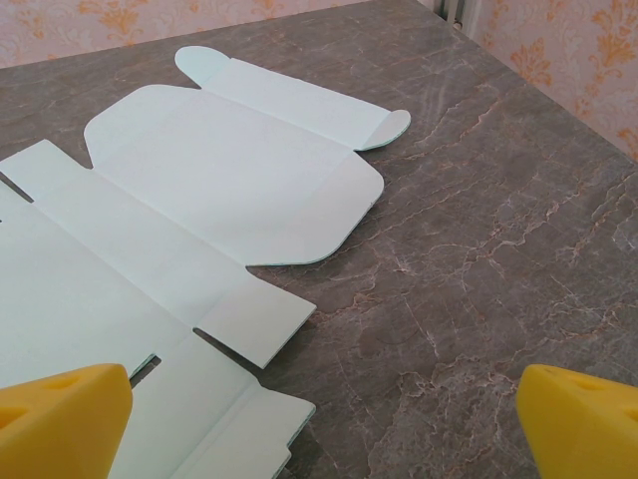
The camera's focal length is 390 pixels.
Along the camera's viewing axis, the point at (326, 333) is one hundred seventy-five millimetres out.
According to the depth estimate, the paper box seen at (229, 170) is two hundred fifty millimetres from the camera.
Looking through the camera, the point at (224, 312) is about one hundred eighty-three millimetres away.
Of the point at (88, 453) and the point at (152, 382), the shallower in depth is the point at (88, 453).
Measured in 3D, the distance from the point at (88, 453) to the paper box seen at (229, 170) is one hundred ninety-two millimetres.
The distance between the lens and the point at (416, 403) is one hundred fifty-three millimetres.
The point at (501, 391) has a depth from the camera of one hundred fifty-five millimetres.
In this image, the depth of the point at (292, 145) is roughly two hundred sixty-four millimetres.
